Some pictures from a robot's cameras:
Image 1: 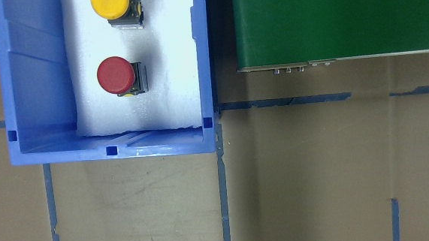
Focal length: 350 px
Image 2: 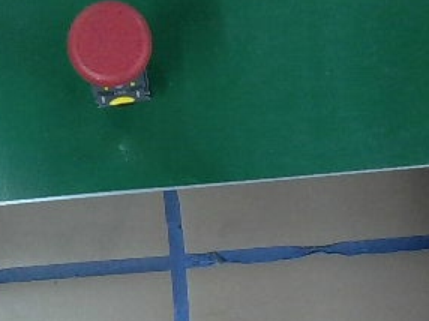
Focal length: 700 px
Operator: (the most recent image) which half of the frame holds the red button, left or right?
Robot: left
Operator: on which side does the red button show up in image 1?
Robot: left
